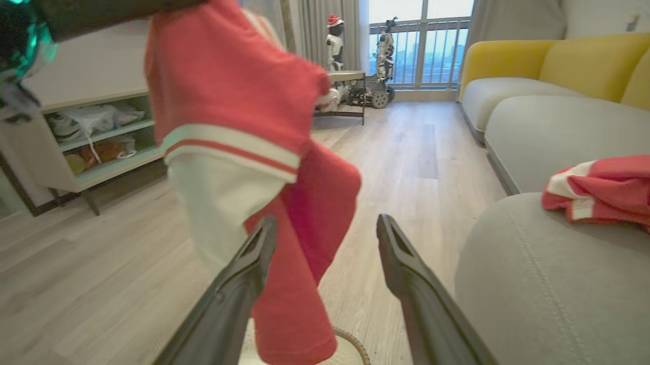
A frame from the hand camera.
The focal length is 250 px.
What's the distance to the surface at (550,297) from the camera position?
[a] 0.28 meters
[b] 0.50 meters
[a] 0.28 meters
The surface at (477,183) — depth?
[a] 1.26 meters
[b] 0.29 meters
[c] 2.63 meters
[d] 0.60 meters
[a] 1.26 meters
How far away does the surface at (160,219) sit from the point where this was shot?
[a] 0.63 meters
[b] 1.15 meters
[b] 1.15 meters
What distance is there between the surface at (391,68) and the surface at (550,297)?
[a] 3.51 meters
[b] 2.31 meters
[a] 3.51 meters
Is it more than 3 meters from the camera to the surface at (596,75)?
[a] No
[b] Yes
[a] No
What's the camera depth reading for the surface at (430,58)?
[a] 6.93 meters
[b] 3.56 meters
[c] 26.17 meters
[d] 13.46 meters
[b] 3.56 meters
